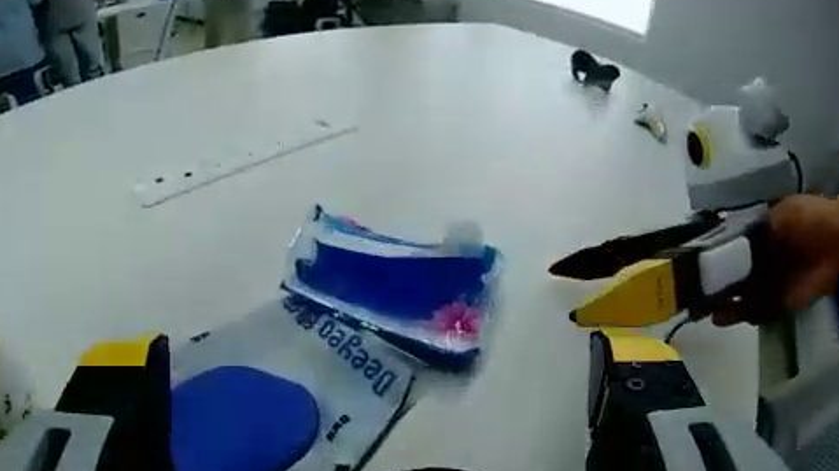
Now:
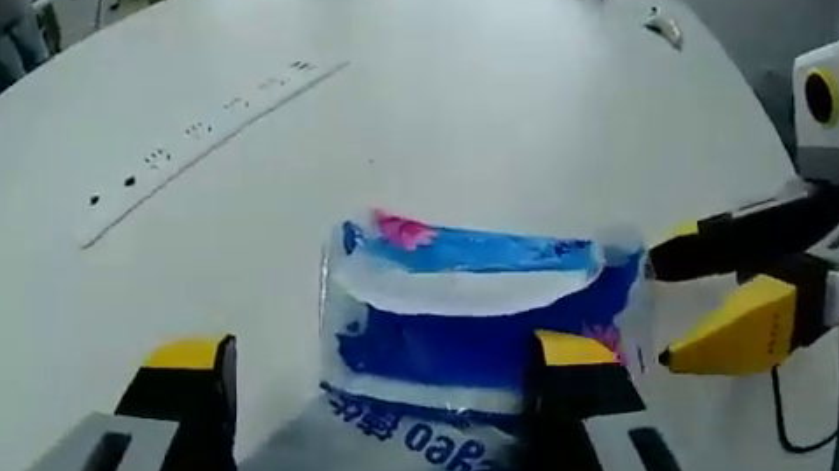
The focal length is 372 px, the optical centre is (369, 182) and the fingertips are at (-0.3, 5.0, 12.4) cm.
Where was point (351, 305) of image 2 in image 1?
[310, 243]
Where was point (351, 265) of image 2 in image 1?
[315, 225]
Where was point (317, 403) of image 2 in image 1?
[276, 301]
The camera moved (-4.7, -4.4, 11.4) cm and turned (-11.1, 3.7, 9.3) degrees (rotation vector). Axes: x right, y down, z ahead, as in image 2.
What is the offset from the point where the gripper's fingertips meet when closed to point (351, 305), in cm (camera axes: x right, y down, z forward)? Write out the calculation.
In image 1: (310, 243)
Lens distortion: small
Corrected for the turn = (310, 243) rotated by (11.1, -3.7, -9.3) degrees = (291, 182)
Shift in y = 182 - 305 = -123 px
Pixels from centre = 182 - 182 = 0 px
Depth = (focal length * move down - pixels from centre * move ahead) / shift = (372 * (-4.4) - 0 * 11.4) / (-123) = (-1636.8 - 0) / (-123) = -1636.8 / (-123) = 13.3 cm
Right of the camera ~ -0.6 cm
Down from the camera ~ 4.6 cm
Offset = (right, down, depth) - fingertips = (-0.6, 4.6, 13.3) - (-0.3, 5.0, 12.4) = (-0.3, -0.4, 0.9) cm
Between the fingers? maybe
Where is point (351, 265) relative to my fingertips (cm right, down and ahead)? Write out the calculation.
In image 1: (315, 225)
Lens distortion: small
Corrected for the turn = (315, 225) rotated by (11.1, -3.7, -9.3) degrees = (293, 163)
Shift in y = 163 - 265 = -102 px
Pixels from centre = 163 - 182 = -19 px
Depth = (focal length * move down - pixels from centre * move ahead) / shift = (372 * (-4.4) - (-19) * 11.4) / (-102) = (-1636.8 - (-216.6)) / (-102) = -1420.2 / (-102) = 13.9 cm
Right of the camera = (x - centre x) * depth / focal length = (351 - 369) * 13.9 / 372 = -0.7 cm
Down from the camera = (y - centre y) * depth / focal length = (265 - 182) * 13.9 / 372 = 3.1 cm
Offset = (right, down, depth) - fingertips = (-0.7, 3.1, 13.9) - (-0.3, 5.0, 12.4) = (-0.4, -1.9, 1.5) cm
Between the fingers? no
